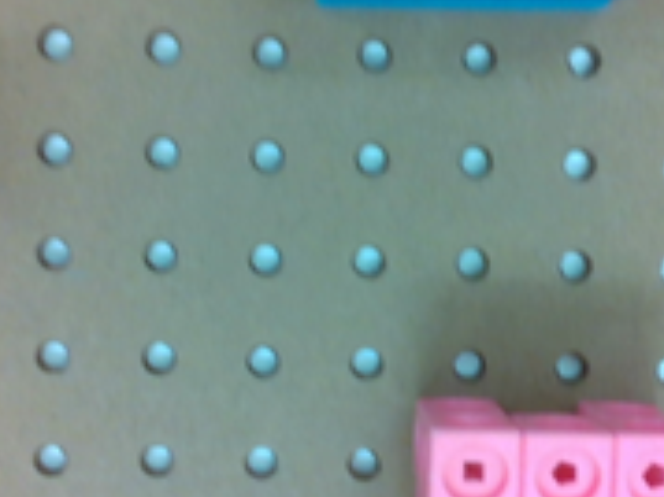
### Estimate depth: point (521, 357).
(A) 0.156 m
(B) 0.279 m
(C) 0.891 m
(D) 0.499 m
(B)

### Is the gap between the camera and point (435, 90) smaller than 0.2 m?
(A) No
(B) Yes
(A)

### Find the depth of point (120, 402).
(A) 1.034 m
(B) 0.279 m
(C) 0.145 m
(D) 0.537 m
(B)

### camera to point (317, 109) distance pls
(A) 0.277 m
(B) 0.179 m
(A)

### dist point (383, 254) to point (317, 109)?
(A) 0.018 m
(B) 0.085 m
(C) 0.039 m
(C)

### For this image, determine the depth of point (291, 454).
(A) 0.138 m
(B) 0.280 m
(B)

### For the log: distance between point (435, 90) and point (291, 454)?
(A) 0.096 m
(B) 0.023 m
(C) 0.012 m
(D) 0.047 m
(A)

